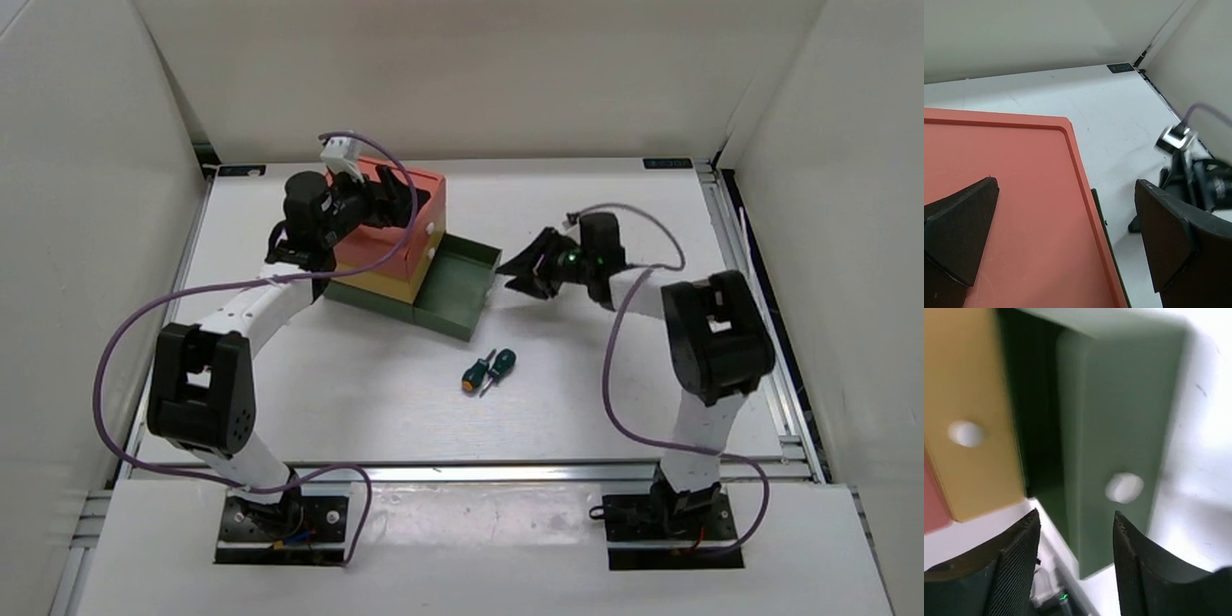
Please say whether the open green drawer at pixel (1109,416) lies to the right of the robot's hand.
Yes.
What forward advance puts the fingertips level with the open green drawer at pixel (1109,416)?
0.043 m.
